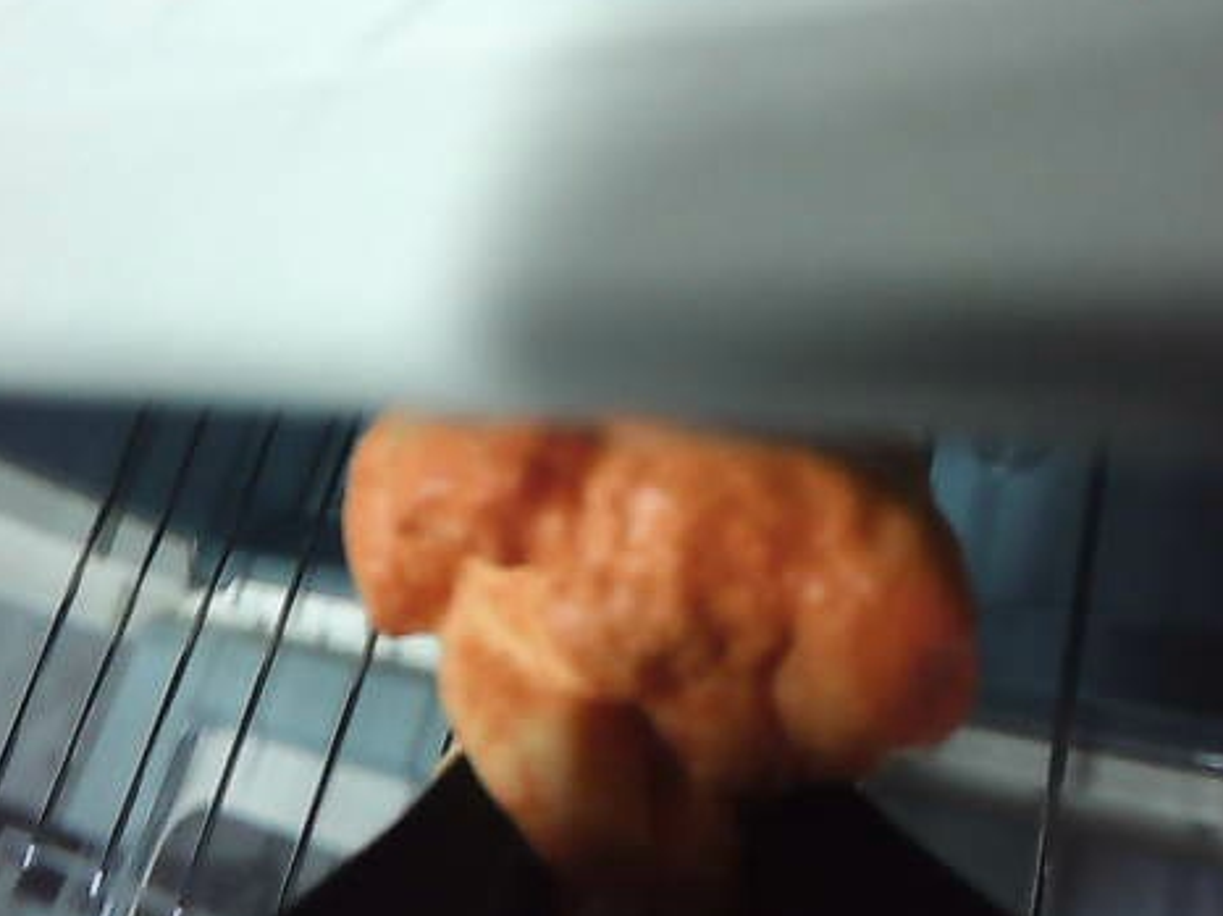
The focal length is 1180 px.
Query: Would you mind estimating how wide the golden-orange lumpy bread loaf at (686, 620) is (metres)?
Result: Roughly 0.04 meters.
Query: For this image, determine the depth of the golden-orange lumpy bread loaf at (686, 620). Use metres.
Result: The golden-orange lumpy bread loaf at (686, 620) sits about 0.08 meters away.
